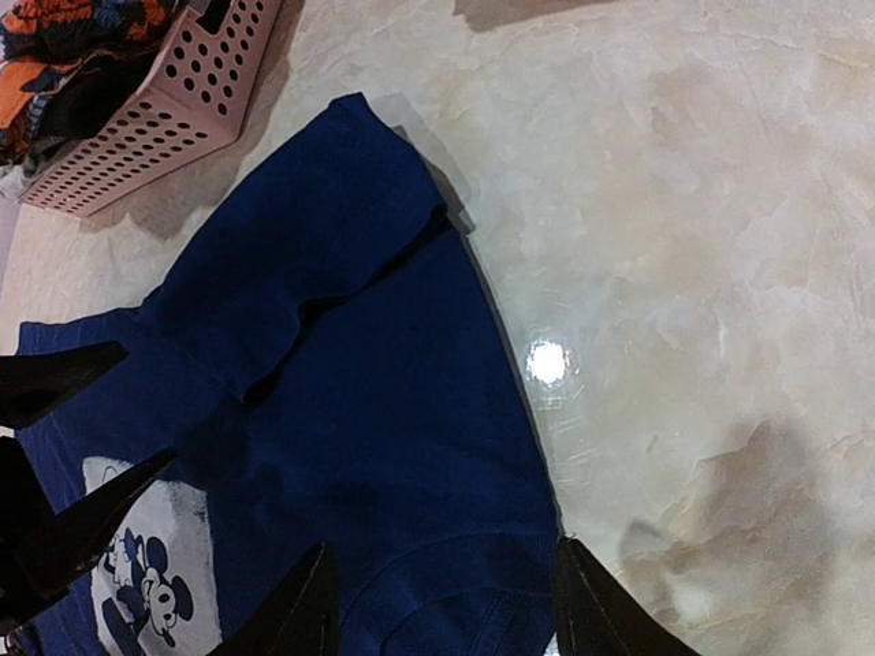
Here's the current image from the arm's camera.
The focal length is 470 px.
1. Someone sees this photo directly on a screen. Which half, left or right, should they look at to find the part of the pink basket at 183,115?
left
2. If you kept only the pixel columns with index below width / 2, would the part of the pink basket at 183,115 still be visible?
yes
